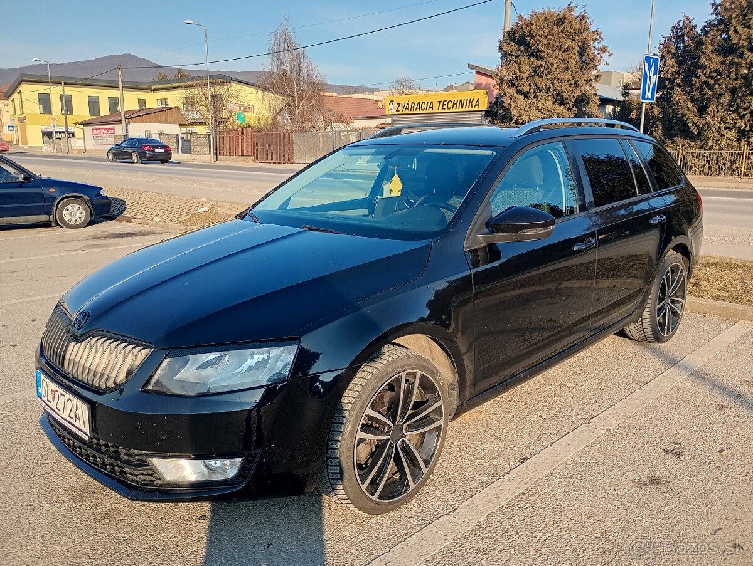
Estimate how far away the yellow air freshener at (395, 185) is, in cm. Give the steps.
Edge pixels: (395, 171), (397, 196)
Real size: about 15.5 cm
Size in pixels = sqrt((397 - 395)^2 + (196 - 171)^2) = 25 px
Focal length: about 610 px
Distance = focal length * real size / size in pixels = 610 * 15.5 / 25 = 378.2 cm
